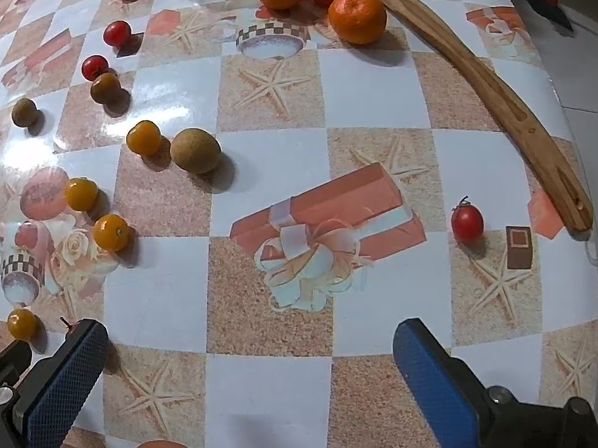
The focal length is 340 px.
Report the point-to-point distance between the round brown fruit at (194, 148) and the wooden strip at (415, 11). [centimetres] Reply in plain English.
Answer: roughly 18.9 cm
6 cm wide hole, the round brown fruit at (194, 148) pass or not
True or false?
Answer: true
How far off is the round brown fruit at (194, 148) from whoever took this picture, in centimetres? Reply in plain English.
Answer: Depth: 17.9 cm.
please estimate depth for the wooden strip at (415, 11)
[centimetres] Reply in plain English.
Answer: Depth: 18.9 cm.
